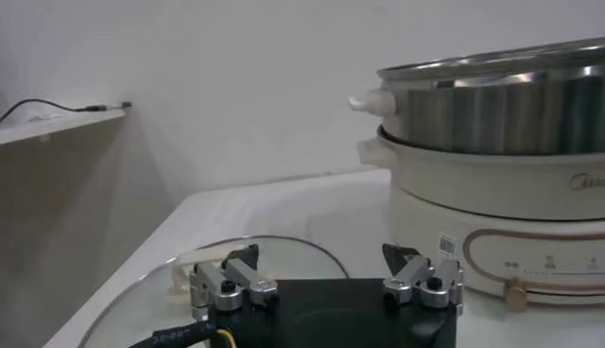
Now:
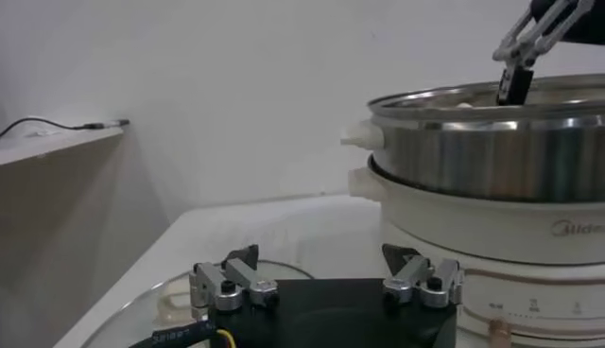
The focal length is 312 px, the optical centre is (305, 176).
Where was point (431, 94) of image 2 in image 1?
[438, 64]
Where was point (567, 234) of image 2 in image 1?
[585, 187]
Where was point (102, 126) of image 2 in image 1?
[105, 108]
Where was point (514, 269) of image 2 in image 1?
[529, 227]
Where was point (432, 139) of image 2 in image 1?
[445, 97]
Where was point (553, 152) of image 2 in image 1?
[572, 102]
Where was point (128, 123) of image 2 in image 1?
[130, 105]
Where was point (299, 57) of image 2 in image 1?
[301, 33]
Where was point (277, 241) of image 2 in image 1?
[285, 218]
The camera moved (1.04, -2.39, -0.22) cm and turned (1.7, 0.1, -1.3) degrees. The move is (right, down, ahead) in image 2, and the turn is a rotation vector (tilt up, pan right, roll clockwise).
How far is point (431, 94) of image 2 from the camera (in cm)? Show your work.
In image 1: (438, 64)
Lens distortion: small
With the camera's turn undone = (438, 64) rotated by (-1.7, -0.1, 1.3) degrees = (438, 77)
Shift in y = 77 - 94 = -17 px
Pixels from centre = 77 - 176 = -99 px
Depth = (focal length × move down - pixels from centre × move ahead) / shift = (312 × (-2.39) - (-99) × (-0.22)) / (-17) = (-745.68 - 21.78) / (-17) = -767.46 / (-17) = 45.1 cm
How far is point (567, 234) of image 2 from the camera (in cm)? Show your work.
In image 1: (585, 187)
Lens distortion: small
With the camera's turn undone = (585, 187) rotated by (-1.7, -0.1, 1.3) degrees = (584, 203)
Shift in y = 203 - 234 = -31 px
Pixels from centre = 203 - 176 = 27 px
Depth = (focal length × move down - pixels from centre × move ahead) / shift = (312 × (-2.39) - 27 × (-0.22)) / (-31) = (-745.68 - (-5.94)) / (-31) = -739.74 / (-31) = 23.9 cm
